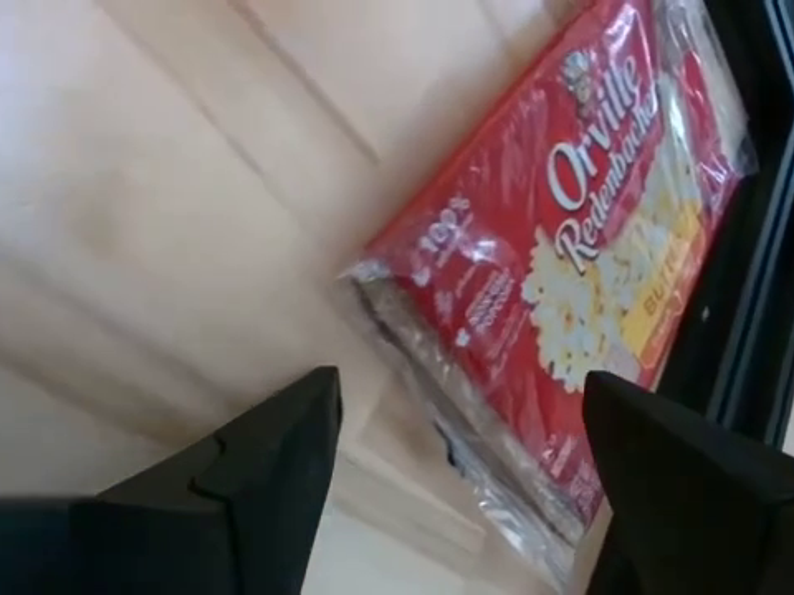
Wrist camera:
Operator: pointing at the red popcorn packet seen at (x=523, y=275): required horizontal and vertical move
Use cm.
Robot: 1.7 centimeters right and 1.5 centimeters up
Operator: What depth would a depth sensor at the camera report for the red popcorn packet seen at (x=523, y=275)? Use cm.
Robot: 13.2 centimeters
